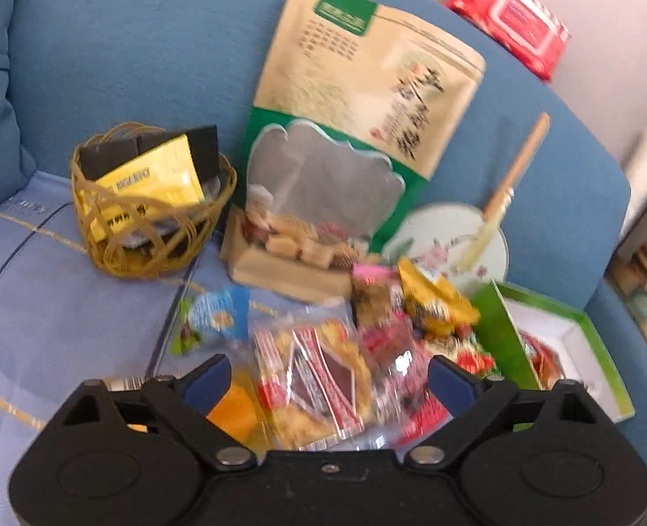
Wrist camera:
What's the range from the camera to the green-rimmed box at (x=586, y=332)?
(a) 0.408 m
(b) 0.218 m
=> (a)
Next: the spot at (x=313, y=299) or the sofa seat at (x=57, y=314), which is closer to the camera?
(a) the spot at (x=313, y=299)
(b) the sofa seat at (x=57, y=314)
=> (b)
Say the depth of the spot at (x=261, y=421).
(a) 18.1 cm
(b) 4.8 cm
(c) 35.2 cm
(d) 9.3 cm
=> (a)
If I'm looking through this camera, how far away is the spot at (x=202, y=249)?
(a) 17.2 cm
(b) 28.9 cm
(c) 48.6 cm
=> (b)
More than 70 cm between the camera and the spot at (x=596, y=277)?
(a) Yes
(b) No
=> (b)
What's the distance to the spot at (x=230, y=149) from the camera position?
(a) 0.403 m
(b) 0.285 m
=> (b)
